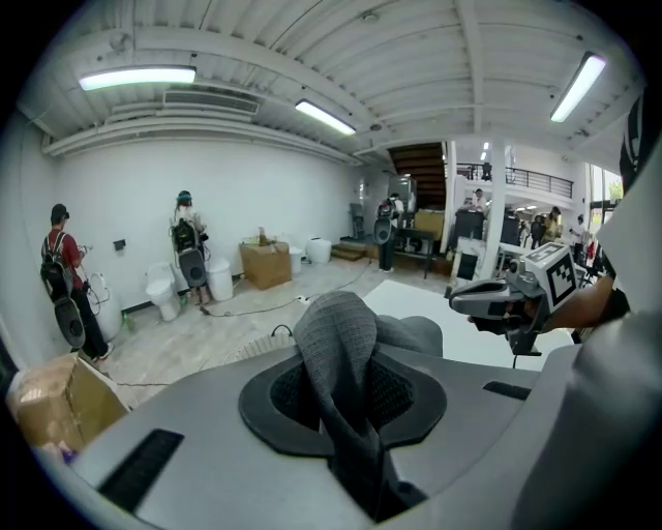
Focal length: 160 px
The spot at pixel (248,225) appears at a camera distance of 2.6 metres.
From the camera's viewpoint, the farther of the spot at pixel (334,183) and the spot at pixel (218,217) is the spot at pixel (334,183).
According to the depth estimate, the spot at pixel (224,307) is 1.8 metres from the camera.
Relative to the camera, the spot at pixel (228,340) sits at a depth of 1.3 metres.
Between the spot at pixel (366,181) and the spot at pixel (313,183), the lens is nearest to the spot at pixel (313,183).
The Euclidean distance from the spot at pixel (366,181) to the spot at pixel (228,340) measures 5.7 metres.
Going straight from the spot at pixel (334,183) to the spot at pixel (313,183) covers 0.7 metres.
